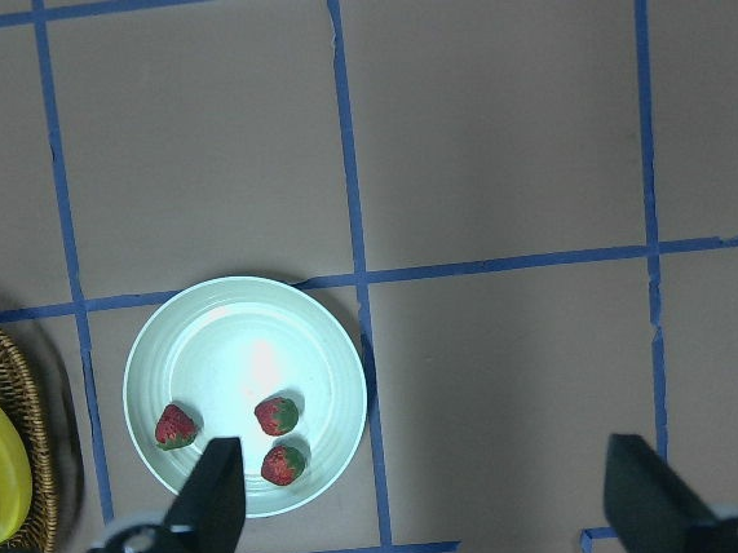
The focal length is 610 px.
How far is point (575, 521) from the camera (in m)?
0.516
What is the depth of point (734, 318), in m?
0.496
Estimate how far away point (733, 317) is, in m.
0.496
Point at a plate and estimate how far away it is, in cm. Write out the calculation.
Pixel: (234, 341)
Opposite edges: (128, 354), (362, 432)
Span in pixels = √((362 - 128)² + (432 - 354)²) = 247 px
True span ≈ 19.8 cm
Depth = focal length · true span / span in pixels = 610 · 19.8 / 247 = 48.9 cm
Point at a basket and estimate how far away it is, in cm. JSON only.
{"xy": [22, 389], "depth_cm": 48.7}
